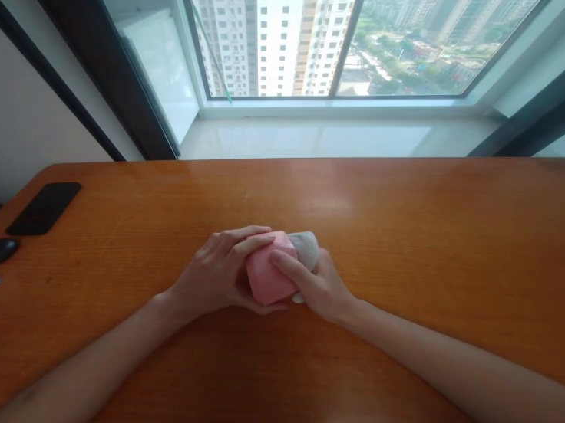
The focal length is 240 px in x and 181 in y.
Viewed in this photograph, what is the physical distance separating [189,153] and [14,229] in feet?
6.35

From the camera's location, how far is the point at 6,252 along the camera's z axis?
35.5 cm

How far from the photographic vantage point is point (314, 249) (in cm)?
27.4

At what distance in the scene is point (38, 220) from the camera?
0.40m

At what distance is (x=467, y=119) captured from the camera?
80.26 inches

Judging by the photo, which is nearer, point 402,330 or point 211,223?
point 402,330

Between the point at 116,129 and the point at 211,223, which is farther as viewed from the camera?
the point at 116,129

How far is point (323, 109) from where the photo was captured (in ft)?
6.34

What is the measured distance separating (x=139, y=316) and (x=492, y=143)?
0.95 m

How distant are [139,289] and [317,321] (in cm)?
25.7

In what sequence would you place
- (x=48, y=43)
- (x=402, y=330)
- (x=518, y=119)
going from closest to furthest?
(x=402, y=330) < (x=48, y=43) < (x=518, y=119)

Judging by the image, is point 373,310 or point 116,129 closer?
point 373,310

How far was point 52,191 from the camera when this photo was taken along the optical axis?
0.45 metres

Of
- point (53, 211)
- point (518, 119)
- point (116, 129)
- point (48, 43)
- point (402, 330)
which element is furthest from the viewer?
point (518, 119)

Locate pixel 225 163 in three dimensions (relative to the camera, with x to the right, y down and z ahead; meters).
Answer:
(-0.136, -0.148, 0.537)

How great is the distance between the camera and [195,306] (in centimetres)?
27.6

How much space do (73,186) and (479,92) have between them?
249.3 cm

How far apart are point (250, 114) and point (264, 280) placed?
1954mm

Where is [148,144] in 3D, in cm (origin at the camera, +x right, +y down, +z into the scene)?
(-36.0, -23.7, 58.4)

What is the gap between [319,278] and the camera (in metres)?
0.25

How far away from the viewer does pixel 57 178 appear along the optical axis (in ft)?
1.57

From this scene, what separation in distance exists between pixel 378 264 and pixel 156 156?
63.7 cm

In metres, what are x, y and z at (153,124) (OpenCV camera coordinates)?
(-0.314, -0.281, 0.529)
